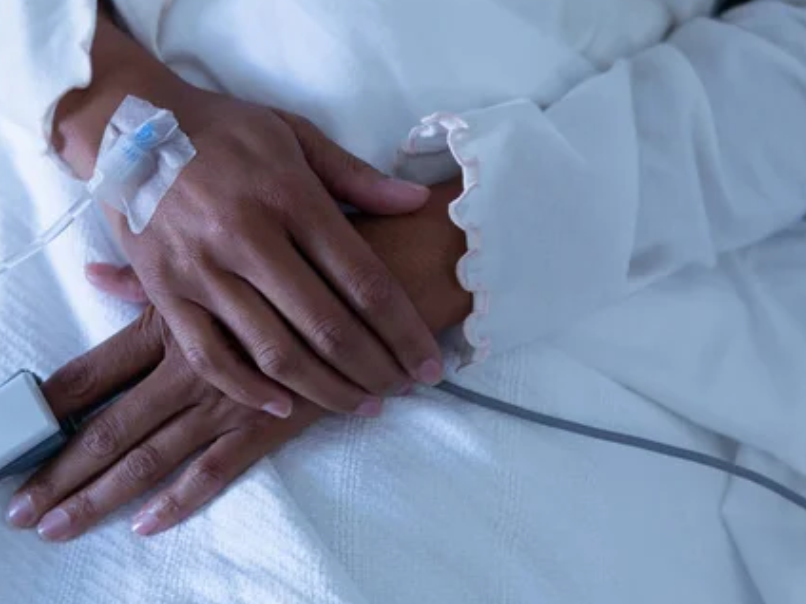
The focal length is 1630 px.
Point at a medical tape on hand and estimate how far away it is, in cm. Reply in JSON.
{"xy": [139, 160], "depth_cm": 66.8}
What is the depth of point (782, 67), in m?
0.72
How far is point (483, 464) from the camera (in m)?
0.65
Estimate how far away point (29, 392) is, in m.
0.65
